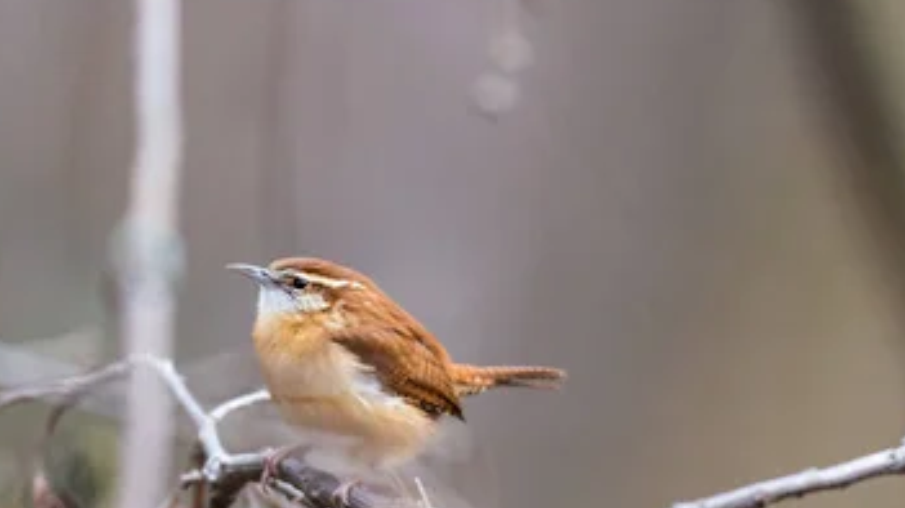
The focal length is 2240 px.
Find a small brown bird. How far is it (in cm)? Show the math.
Position in the image: (362, 362)
Opposite edges: (228, 266), (558, 385)
Size in the image = √((558 - 228)² + (385 - 266)²) = 351 px
Real size ≈ 11.8 cm
Depth = focal length · real size / size in the image = 2240 · 11.8 / 351 = 75.3 cm
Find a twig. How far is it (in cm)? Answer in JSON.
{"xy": [810, 480], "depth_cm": 67.7}
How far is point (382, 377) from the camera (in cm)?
75.2
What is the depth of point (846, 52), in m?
0.986
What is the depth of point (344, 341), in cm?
75.2
